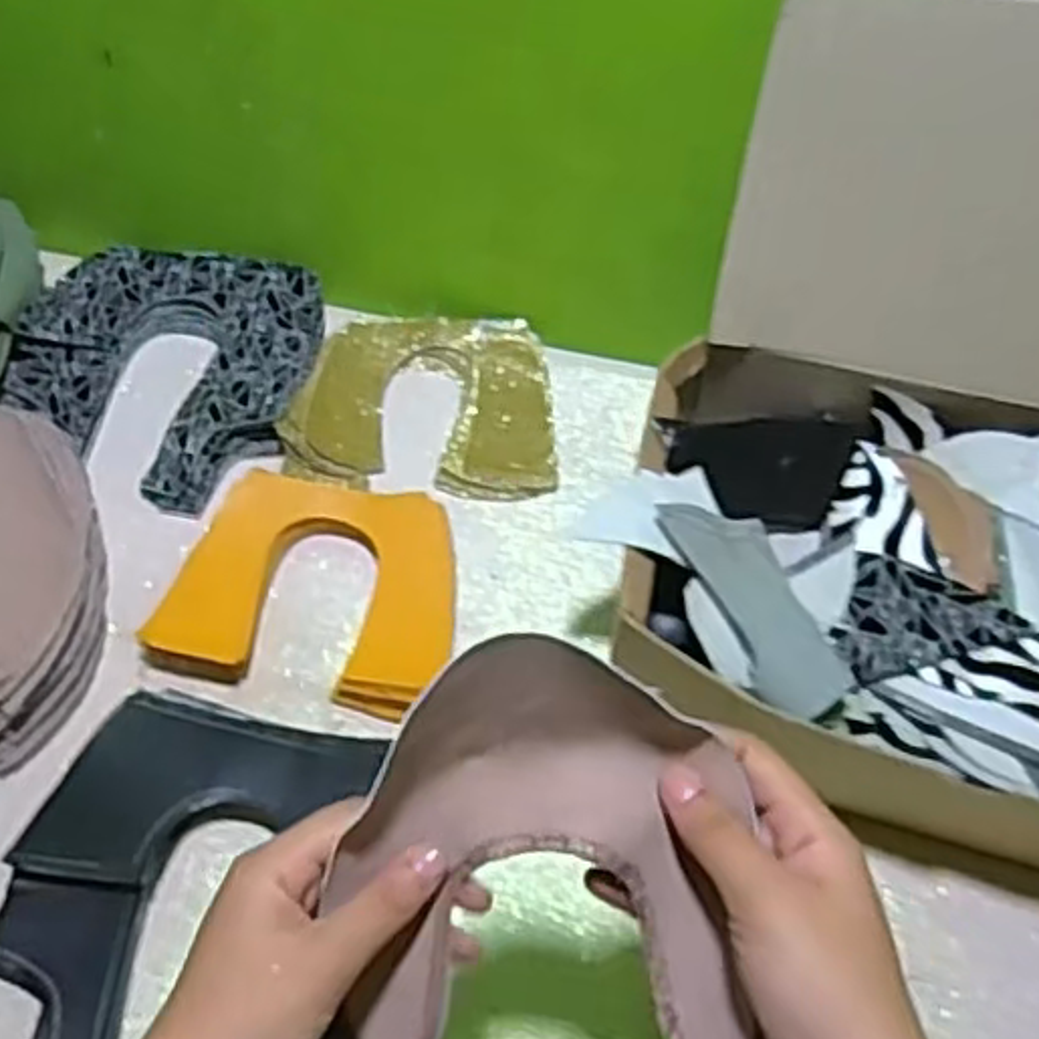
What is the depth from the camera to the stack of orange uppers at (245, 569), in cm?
64.8
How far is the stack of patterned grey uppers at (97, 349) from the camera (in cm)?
76.0
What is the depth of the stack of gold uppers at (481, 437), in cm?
74.2
